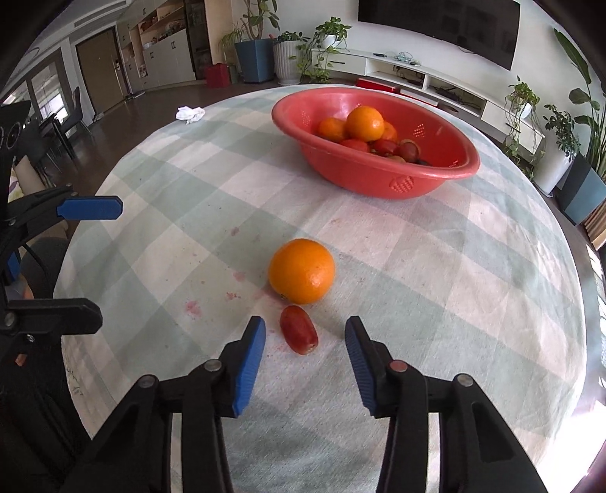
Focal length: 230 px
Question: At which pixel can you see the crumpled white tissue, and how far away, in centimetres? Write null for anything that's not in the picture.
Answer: (x=190, y=113), 28.4 centimeters

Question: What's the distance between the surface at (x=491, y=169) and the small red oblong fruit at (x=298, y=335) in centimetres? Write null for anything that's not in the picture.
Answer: 35.4 centimeters.

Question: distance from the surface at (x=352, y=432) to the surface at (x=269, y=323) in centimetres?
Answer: 8.0 centimeters.

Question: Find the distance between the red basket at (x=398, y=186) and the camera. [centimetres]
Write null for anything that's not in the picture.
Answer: 15.4 centimeters.

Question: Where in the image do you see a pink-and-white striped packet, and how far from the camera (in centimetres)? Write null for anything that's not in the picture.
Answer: null

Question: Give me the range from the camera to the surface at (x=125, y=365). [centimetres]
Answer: 11.0 centimeters.

